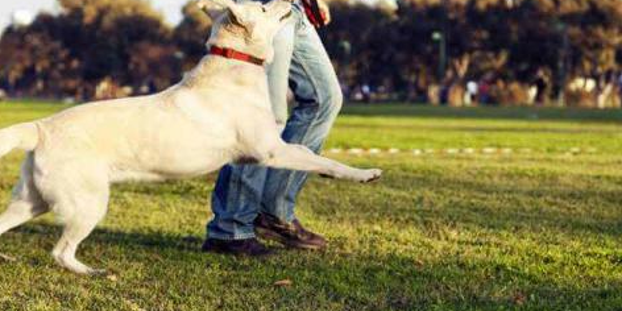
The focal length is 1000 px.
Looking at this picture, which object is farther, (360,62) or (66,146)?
(360,62)

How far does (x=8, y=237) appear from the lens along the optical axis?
5.92m

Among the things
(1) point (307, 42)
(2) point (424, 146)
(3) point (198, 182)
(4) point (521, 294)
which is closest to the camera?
(4) point (521, 294)

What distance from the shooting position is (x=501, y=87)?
6531cm

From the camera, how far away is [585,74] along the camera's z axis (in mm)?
63984

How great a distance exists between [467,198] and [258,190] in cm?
294

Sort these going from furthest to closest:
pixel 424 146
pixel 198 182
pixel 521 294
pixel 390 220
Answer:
pixel 424 146
pixel 198 182
pixel 390 220
pixel 521 294

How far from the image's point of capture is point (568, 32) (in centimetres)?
6150

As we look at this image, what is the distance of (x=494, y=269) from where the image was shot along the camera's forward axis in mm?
4981

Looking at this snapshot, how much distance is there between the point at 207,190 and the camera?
8812 mm

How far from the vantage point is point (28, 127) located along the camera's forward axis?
4676mm

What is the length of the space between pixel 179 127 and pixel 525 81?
62465 millimetres

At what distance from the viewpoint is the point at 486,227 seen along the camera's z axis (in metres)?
6.52

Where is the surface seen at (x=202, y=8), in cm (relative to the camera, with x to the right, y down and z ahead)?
(-55, -74, 504)

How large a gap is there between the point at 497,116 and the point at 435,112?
581 cm

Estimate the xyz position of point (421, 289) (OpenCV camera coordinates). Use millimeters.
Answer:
(493, 600, 4481)

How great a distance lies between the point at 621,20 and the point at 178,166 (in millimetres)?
59571

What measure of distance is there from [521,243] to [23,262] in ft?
9.17

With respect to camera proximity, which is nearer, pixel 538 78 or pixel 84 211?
pixel 84 211

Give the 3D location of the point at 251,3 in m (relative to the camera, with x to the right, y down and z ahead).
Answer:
(-0.30, -0.77, 5.05)

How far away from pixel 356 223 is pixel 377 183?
261 centimetres

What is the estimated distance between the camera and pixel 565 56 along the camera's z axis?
61217 mm

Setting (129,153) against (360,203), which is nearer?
(129,153)
